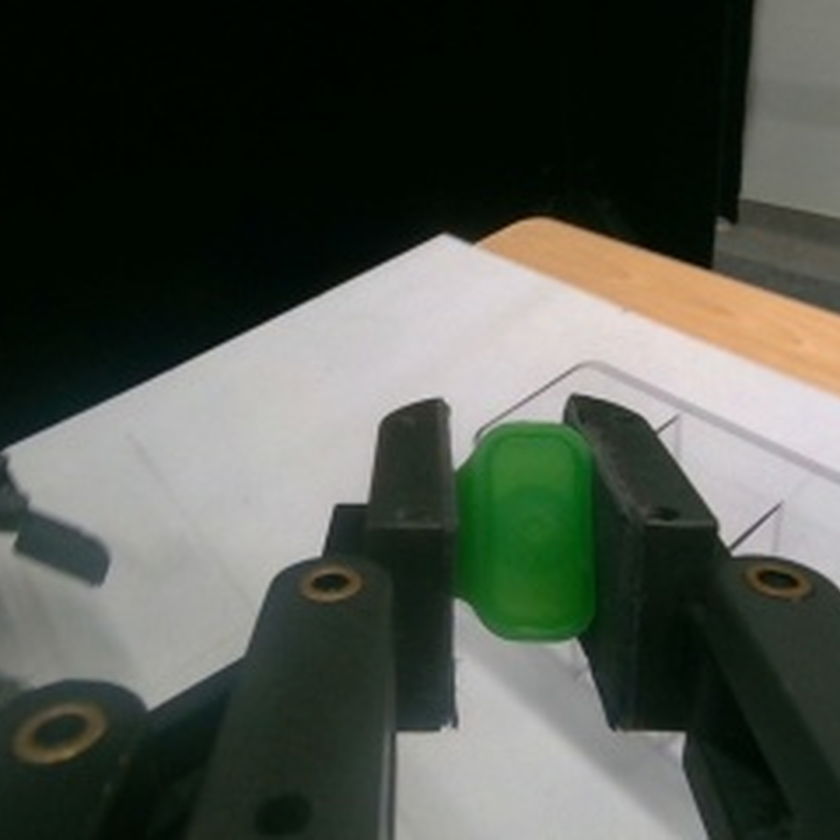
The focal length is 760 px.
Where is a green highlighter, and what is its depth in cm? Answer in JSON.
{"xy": [526, 558], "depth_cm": 8.8}
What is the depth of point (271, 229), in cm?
102.4
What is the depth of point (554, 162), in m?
1.359
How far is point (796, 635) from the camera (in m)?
0.063
